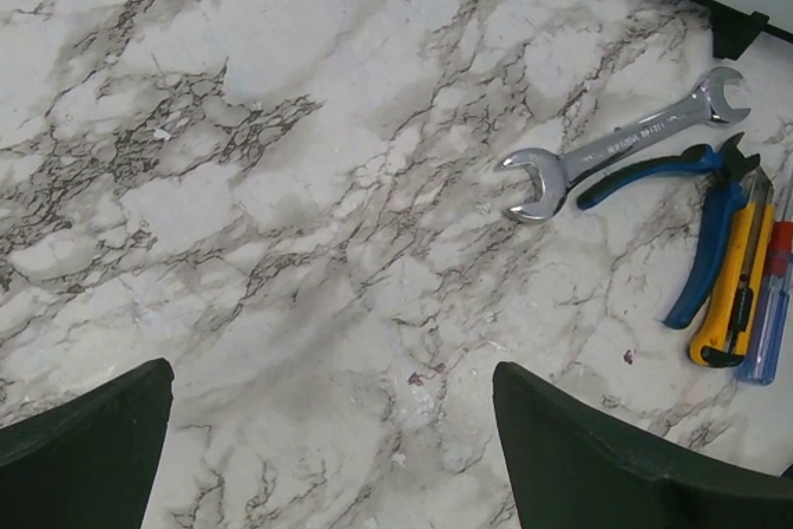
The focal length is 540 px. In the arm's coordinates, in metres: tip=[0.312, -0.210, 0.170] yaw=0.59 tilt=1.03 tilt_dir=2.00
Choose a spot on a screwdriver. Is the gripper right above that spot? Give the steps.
Screwdriver: at (759, 367)
Going straight down, the gripper lands at: (270, 376)
Offset right in the image ≈ 0.330 m
Offset up in the image ≈ 0.006 m
Image right, in the arm's axes = (cos(yaw), sin(yaw)) = (cos(0.59), sin(0.59)) = (0.831, 0.556)
Image up, in the arm's axes = (-sin(yaw), cos(yaw)) = (-0.556, 0.831)
Move = offset right * image right + offset up * image up = 0.330 * (0.831, 0.556) + 0.006 * (-0.556, 0.831) = (0.271, 0.188) m
Target = tip + move = (0.312, -0.210) + (0.271, 0.188) = (0.583, -0.022) m
Distance to move = sqrt(0.271^2 + 0.188^2) = 0.330 m
Lined up (within 0.02 m)? 0.330 >= 0.02, so no
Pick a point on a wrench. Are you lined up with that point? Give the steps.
Wrench: at (555, 175)
Going straight down, the gripper lands at: (270, 376)
Offset right in the image ≈ 0.177 m
Offset up in the image ≈ 0.127 m
Image right, in the arm's axes = (cos(yaw), sin(yaw)) = (cos(0.59), sin(0.59)) = (0.831, 0.556)
Image up, in the arm's axes = (-sin(yaw), cos(yaw)) = (-0.556, 0.831)
Move = offset right * image right + offset up * image up = 0.177 * (0.831, 0.556) + 0.127 * (-0.556, 0.831) = (0.076, 0.204) m
Target = tip + move = (0.312, -0.210) + (0.076, 0.204) = (0.388, -0.006) m
Distance to move = sqrt(0.076^2 + 0.204^2) = 0.218 m
Lined up (within 0.02 m)? 0.218 >= 0.02, so no
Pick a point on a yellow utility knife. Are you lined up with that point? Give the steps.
Yellow utility knife: at (718, 346)
Going straight down, the gripper lands at: (270, 376)
Offset right in the image ≈ 0.295 m
Offset up in the image ≈ 0.020 m
Image right, in the arm's axes = (cos(yaw), sin(yaw)) = (cos(0.59), sin(0.59)) = (0.831, 0.556)
Image up, in the arm's axes = (-sin(yaw), cos(yaw)) = (-0.556, 0.831)
Move = offset right * image right + offset up * image up = 0.295 * (0.831, 0.556) + 0.020 * (-0.556, 0.831) = (0.234, 0.181) m
Target = tip + move = (0.312, -0.210) + (0.234, 0.181) = (0.546, -0.029) m
Distance to move = sqrt(0.234^2 + 0.181^2) = 0.296 m
Lined up (within 0.02 m)? 0.296 >= 0.02, so no
